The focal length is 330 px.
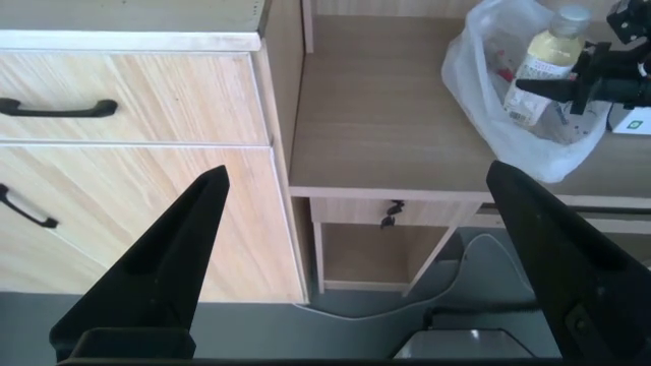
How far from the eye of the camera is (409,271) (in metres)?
1.023

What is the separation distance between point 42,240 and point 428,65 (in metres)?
0.865

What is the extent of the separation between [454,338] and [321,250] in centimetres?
55.1

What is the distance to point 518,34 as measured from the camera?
0.609 meters

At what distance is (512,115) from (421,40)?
0.312 meters

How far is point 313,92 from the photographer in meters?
0.624

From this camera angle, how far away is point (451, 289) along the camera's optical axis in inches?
44.34

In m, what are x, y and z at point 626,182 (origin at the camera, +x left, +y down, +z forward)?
(-0.473, -0.015, 0.516)

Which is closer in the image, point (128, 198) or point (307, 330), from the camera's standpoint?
point (128, 198)

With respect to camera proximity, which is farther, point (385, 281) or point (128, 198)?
point (385, 281)

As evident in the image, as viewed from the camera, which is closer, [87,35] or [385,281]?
[87,35]

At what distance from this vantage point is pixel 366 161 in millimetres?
538

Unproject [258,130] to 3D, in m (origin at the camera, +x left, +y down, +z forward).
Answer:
(0.071, -0.070, 0.390)

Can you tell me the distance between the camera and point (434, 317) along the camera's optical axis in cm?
107.9

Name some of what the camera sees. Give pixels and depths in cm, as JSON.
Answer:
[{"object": "drawers", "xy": [122, 112], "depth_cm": 37.1}]

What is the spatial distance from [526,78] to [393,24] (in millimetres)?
376

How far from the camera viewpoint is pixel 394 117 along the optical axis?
1.937ft

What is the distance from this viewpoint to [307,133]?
569mm
